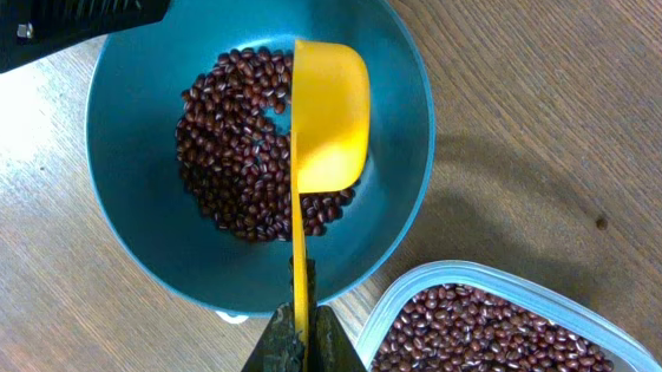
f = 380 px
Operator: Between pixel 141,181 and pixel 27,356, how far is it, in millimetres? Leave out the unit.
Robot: 236
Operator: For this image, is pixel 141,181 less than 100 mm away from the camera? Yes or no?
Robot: no
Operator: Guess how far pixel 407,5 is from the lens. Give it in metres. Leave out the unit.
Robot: 0.260
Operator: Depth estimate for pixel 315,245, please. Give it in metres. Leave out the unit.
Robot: 0.241
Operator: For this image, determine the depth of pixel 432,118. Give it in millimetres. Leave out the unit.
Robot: 173
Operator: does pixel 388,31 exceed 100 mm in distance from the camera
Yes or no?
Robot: yes
